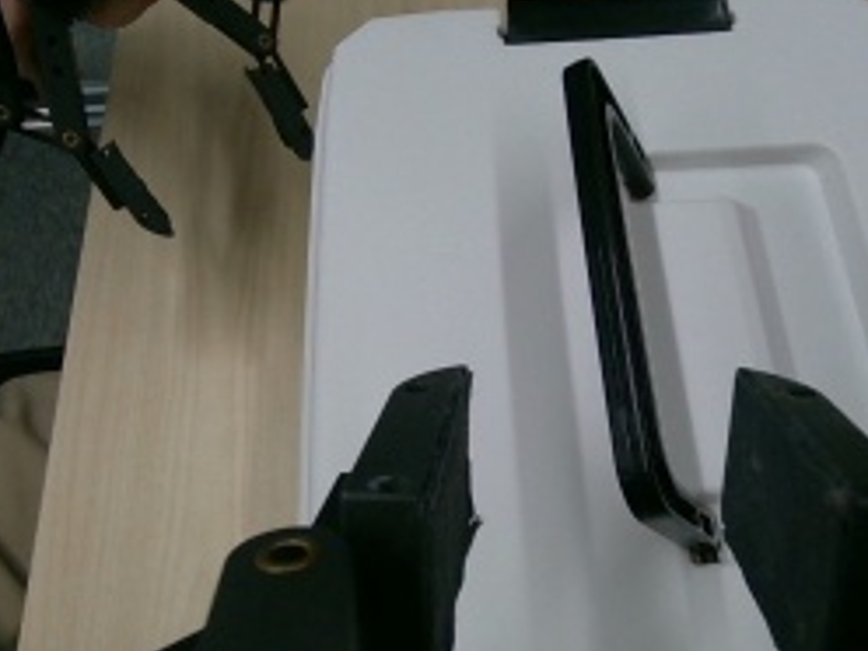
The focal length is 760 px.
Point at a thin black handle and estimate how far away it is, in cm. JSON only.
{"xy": [610, 159], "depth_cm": 16.3}
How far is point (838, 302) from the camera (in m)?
0.196
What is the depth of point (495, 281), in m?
0.191
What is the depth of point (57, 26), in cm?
27.1
